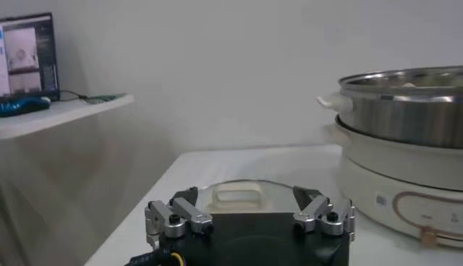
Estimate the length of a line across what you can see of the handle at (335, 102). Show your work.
Physical size ≈ 5.4 cm
Edge pixels: (318, 102), (352, 102)
Apparent size = 352 − 318 = 34 px
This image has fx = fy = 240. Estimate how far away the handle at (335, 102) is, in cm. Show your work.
Distance from the camera = focal length × physical size ÷ apparent size = 240 × 5.4 ÷ 34 = 38.1 cm
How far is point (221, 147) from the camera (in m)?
0.795
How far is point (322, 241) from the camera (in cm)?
14.6
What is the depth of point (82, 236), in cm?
98.1
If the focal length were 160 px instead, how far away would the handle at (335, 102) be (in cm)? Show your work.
Distance from the camera = focal length × physical size ÷ apparent size = 160 × 5.4 ÷ 34 = 25.4 cm
